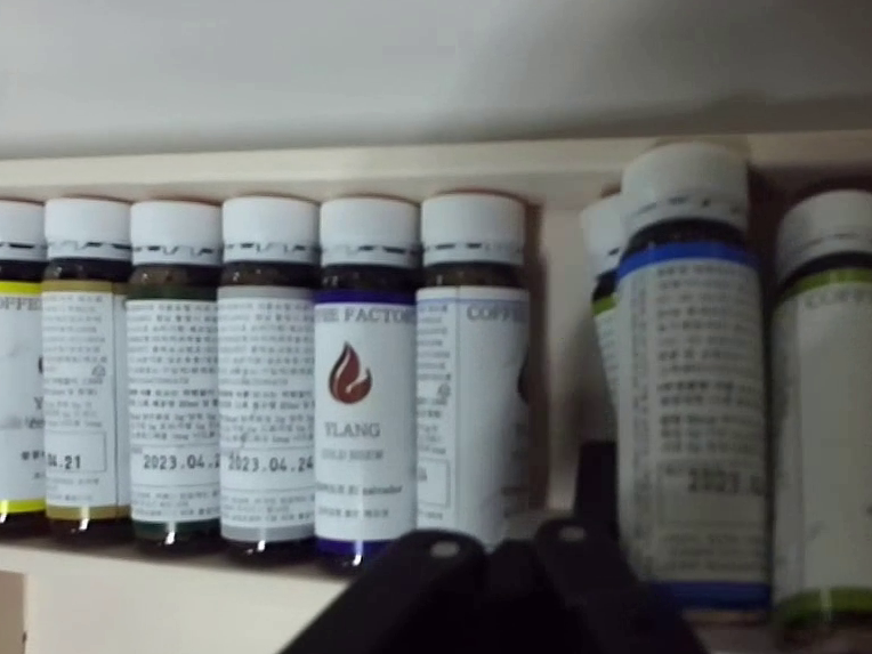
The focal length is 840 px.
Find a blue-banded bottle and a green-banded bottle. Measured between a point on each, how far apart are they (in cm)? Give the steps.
Blue-banded bottle: pixel (692, 425), depth ≈ 13.3 cm
Green-banded bottle: pixel (860, 447), depth ≈ 12.7 cm
Gap across the image ≈ 2.5 cm
Depth gap = 13.3 - 12.7 = 0.6 cm
Distance = sqrt(gap across the image^2 + depth gap^2) = sqrt(2.5^2 + 0.6^2) = 2.6 cm
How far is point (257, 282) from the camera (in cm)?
17.4
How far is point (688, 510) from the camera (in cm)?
13.0
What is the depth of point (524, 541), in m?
0.14
